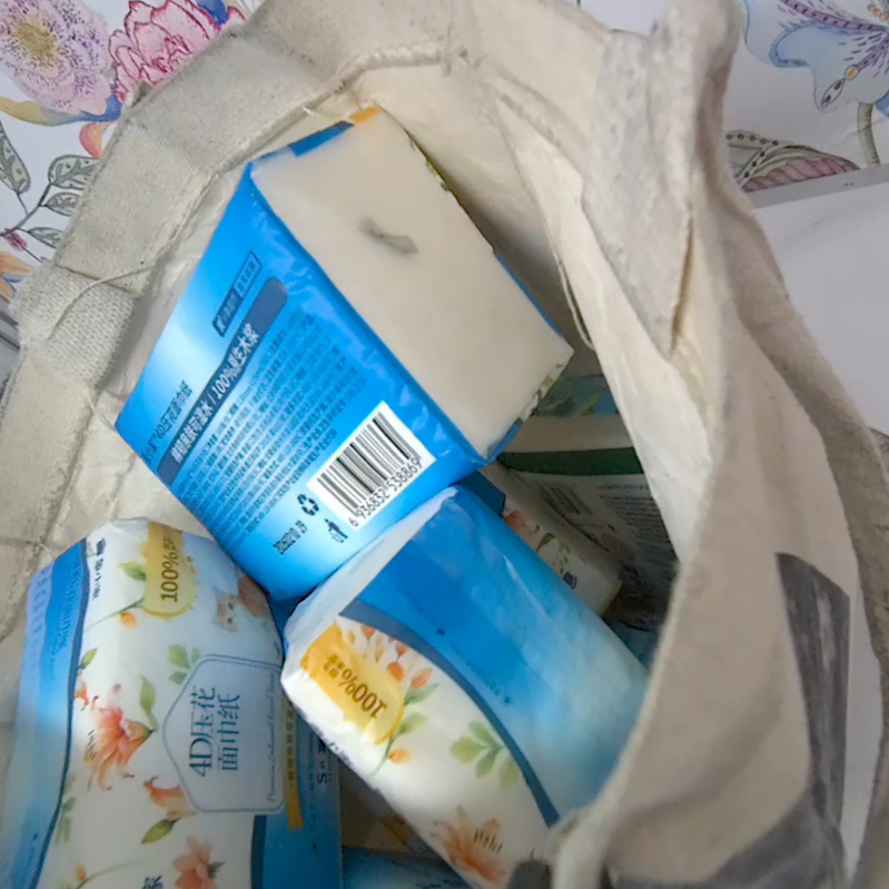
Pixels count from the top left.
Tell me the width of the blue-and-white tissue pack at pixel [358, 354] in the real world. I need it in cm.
It's about 8.4 centimetres across.
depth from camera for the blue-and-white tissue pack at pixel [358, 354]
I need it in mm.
About 188 millimetres.
